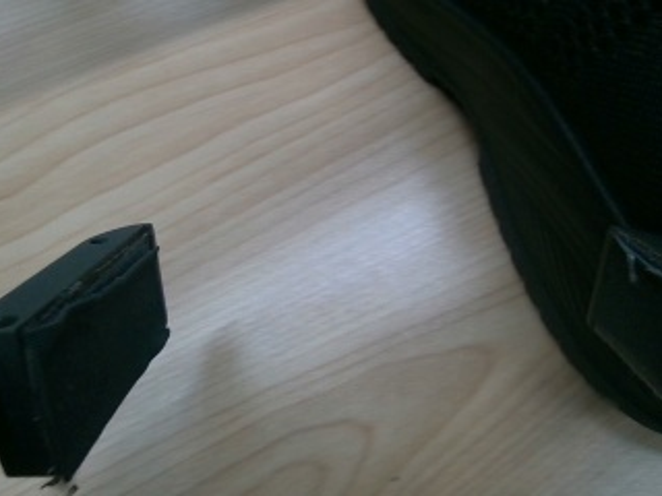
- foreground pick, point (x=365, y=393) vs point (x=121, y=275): Point (x=121, y=275)
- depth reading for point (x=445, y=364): 0.114 m
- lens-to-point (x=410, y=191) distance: 0.137 m
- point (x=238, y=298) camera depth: 0.123 m
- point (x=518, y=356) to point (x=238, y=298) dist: 0.076 m
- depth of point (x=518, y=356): 0.115 m
